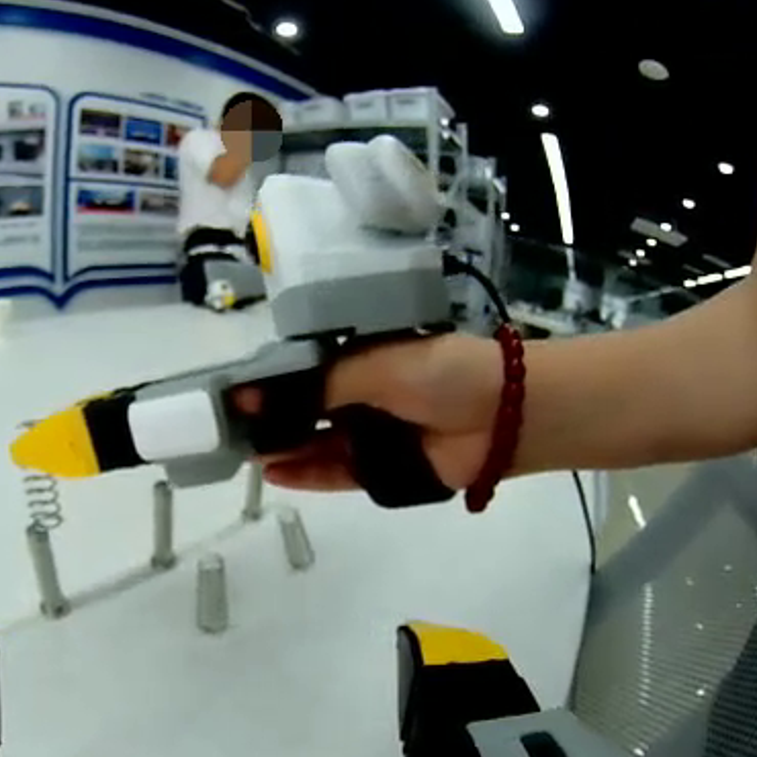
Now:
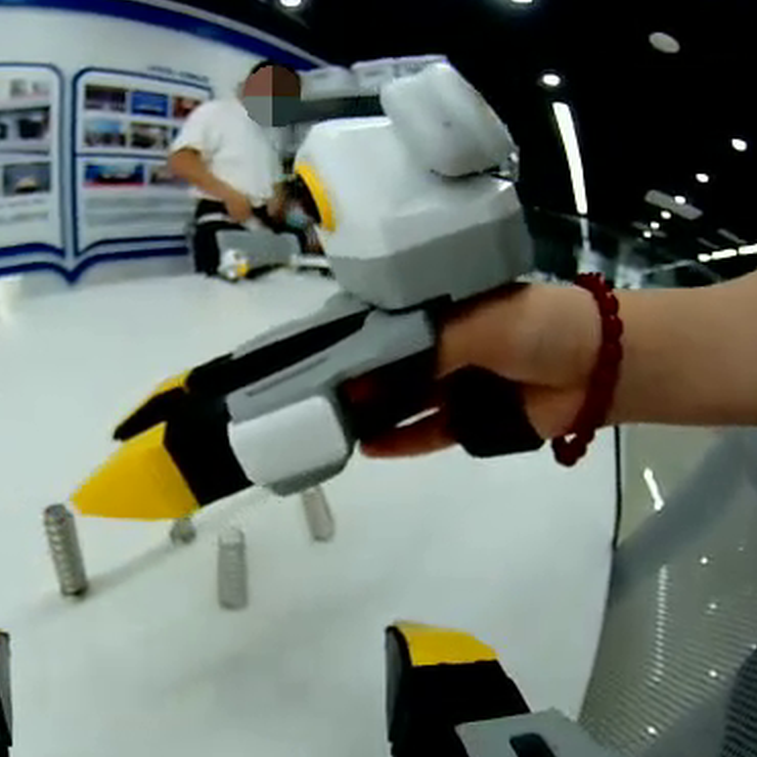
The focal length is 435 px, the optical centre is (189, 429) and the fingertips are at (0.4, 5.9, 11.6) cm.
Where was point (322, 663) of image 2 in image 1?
[302, 683]
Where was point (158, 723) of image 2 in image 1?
[142, 736]
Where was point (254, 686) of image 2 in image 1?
[237, 701]
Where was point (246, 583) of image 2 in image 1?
[226, 606]
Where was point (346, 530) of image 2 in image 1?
[325, 560]
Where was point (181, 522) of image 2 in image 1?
[162, 549]
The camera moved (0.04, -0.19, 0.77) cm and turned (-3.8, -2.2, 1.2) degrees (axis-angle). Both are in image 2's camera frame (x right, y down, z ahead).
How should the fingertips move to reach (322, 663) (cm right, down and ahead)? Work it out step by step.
Match in image 1: (302, 683)
Lens distortion: too large to triangulate
Depth by eye ≈ 17.9 cm
Right of the camera ≈ 6.3 cm
Down from the camera ≈ 11.2 cm
From the fingertips = (right, down, depth) − fingertips = (6.3, 11.2, 17.9) − (0.4, 5.9, 11.6) = (5.9, 5.3, 6.3) cm
Would closing now pinch that exact spot? no
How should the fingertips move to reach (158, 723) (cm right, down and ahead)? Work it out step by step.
Match in image 1: (142, 736)
Lens distortion: too large to triangulate
Depth by eye ≈ 15.4 cm
Right of the camera ≈ -1.3 cm
Down from the camera ≈ 12.5 cm
From the fingertips = (right, down, depth) − fingertips = (-1.3, 12.5, 15.4) − (0.4, 5.9, 11.6) = (-1.7, 6.6, 3.8) cm
Would closing now pinch that exact spot? no
